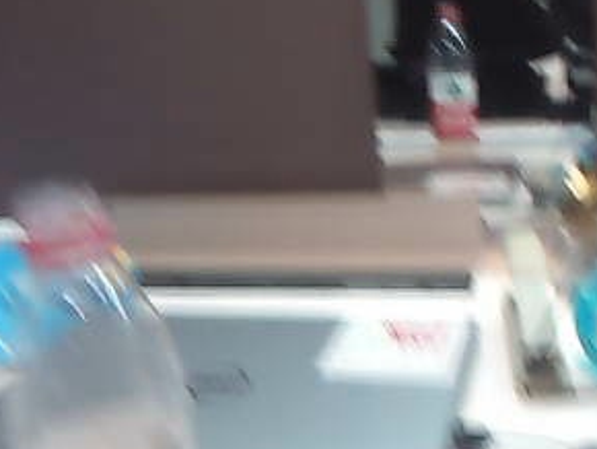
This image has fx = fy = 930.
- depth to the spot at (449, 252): 0.84 m
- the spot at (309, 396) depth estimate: 0.60 m
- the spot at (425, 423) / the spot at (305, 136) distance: 0.40 m
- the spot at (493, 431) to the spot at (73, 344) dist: 0.30 m
